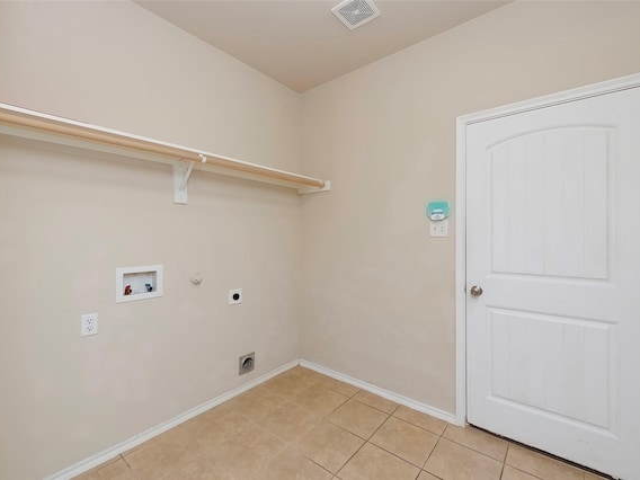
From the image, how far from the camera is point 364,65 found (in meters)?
2.38

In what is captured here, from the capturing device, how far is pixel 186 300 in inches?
77.1

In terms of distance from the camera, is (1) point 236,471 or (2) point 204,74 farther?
(2) point 204,74

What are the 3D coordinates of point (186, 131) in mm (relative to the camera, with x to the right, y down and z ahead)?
(-924, -751, 1968)

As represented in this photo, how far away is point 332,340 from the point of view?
8.50ft

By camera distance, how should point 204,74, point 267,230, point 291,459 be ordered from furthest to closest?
point 267,230, point 204,74, point 291,459

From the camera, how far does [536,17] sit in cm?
167

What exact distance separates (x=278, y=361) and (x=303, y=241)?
113cm

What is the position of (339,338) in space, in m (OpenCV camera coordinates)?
(0.17, 0.87, 2.54)

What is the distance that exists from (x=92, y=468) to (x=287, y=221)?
6.76 ft

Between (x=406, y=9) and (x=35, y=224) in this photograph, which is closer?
(x=35, y=224)

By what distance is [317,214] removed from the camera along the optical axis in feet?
8.86

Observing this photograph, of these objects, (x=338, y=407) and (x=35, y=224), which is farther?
(x=338, y=407)

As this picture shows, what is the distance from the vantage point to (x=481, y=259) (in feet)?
6.15

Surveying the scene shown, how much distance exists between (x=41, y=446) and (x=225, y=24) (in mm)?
2620

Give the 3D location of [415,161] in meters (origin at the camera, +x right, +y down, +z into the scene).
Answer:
(0.70, -0.57, 2.12)

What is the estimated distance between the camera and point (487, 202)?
184 centimetres

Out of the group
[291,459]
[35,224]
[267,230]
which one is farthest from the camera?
[267,230]

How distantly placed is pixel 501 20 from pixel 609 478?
2613mm

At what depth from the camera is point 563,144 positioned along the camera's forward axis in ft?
5.27

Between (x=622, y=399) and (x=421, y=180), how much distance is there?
1.59 meters

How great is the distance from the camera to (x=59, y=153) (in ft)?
4.71

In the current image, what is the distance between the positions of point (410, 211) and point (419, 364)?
1.12 metres
